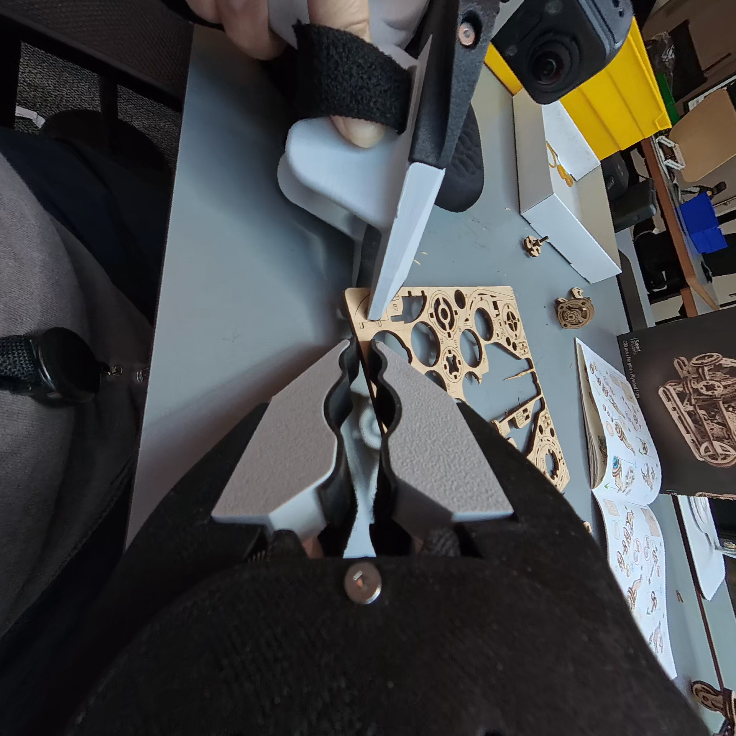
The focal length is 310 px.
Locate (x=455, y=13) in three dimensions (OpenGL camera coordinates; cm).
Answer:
(2.7, 10.9, -9.5)

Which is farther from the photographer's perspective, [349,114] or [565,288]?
[565,288]

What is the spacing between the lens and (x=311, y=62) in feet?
0.32

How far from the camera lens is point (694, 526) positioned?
0.42 meters

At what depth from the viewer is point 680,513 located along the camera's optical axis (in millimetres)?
408

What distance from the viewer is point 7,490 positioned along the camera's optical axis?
4.10 inches

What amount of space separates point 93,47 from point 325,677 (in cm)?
35.8

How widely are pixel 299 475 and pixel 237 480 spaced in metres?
0.01

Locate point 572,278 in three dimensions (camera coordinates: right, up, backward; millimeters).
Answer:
(242, 106, -366)

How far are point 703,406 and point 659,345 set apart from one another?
0.08 metres

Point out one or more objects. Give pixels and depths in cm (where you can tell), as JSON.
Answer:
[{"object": "white cardboard box", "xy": [565, 207]}, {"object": "model", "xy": [693, 406], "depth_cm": 34.7}, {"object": "open illustrated instruction booklet", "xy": [625, 478], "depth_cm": 29.3}, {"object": "yellow plastic bin", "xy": [613, 95], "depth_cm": 37.3}]

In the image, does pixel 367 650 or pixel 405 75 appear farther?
pixel 405 75

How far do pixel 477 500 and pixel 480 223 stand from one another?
25.6 cm

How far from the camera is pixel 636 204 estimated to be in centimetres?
49.3

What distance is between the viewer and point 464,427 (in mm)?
86

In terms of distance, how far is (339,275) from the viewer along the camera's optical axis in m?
0.16

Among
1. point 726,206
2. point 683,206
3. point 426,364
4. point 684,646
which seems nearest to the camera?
point 426,364

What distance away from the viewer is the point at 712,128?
57.75 inches
